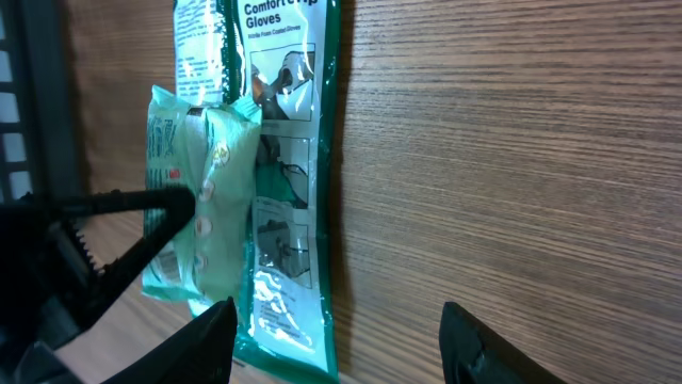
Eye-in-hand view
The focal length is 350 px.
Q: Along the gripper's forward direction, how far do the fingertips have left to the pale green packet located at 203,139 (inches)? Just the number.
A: 4.6
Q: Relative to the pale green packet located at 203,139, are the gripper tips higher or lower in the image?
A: lower
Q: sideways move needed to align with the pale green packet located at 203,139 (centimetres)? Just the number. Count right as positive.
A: -7.6
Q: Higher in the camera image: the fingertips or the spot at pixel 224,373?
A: the fingertips
